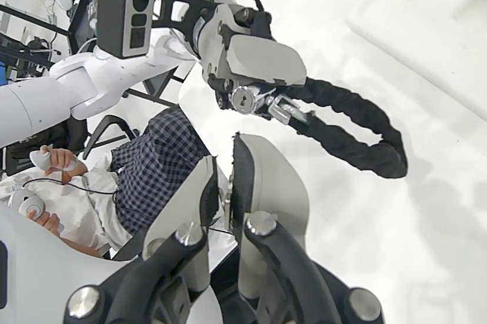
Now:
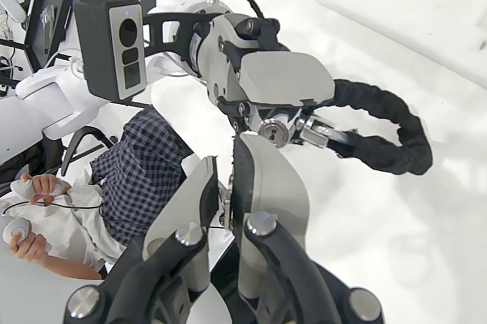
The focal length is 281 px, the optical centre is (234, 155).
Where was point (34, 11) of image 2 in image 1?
[81, 2]
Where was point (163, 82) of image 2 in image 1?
[188, 82]
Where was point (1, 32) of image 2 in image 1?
[46, 16]
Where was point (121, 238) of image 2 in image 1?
[129, 227]
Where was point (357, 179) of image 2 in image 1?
[365, 203]
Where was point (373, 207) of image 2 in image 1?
[376, 232]
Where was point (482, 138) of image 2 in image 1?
out of view
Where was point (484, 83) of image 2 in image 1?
out of view
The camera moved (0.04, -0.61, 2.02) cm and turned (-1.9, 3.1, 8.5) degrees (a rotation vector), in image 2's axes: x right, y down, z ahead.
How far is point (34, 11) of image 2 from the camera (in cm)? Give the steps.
In image 1: (81, 2)
Lens distortion: too large to triangulate
Depth by eye: about 105.6 cm
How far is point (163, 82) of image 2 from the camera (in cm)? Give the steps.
In image 1: (188, 82)
Lens distortion: small
With the camera's turn undone = (188, 82) rotated by (1.9, -3.1, -8.5) degrees = (161, 80)
Disparity in x = 161 - 163 = -2 px, too small to triangulate
Depth by eye: about 73.7 cm
